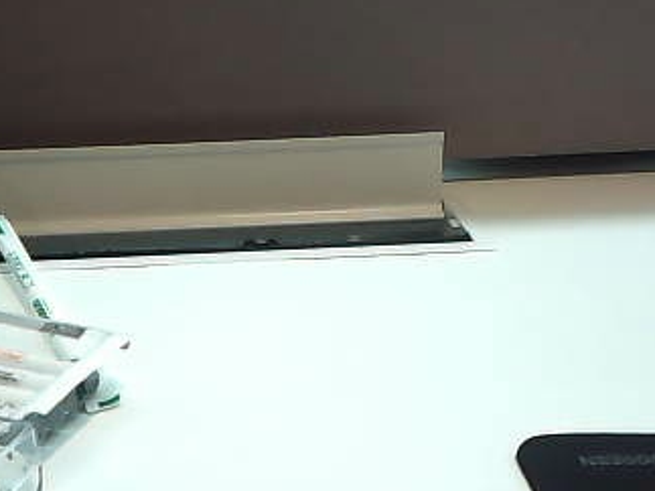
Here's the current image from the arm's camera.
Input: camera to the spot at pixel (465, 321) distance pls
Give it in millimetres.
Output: Close to 530 millimetres.
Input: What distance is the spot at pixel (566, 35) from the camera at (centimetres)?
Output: 72.7 centimetres from the camera.
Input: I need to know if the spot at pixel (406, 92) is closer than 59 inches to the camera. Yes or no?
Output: yes
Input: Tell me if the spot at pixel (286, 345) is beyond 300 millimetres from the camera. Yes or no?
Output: yes
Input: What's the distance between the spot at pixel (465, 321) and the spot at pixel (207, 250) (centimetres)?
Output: About 19.0 centimetres.
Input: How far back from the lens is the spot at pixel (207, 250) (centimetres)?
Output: Looks like 62.6 centimetres.
